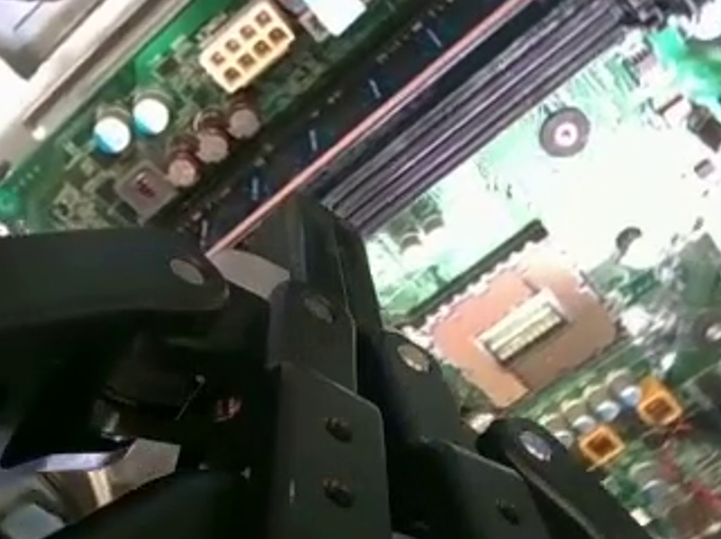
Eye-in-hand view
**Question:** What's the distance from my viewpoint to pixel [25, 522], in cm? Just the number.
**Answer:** 26.3

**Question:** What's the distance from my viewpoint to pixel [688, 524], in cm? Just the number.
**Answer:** 27.9

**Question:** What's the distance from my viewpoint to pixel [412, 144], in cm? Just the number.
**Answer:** 20.3

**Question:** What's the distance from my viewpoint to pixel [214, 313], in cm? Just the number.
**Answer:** 10.7

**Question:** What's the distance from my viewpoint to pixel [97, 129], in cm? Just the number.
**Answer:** 18.9

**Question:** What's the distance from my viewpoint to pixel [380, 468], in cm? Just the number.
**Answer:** 8.9

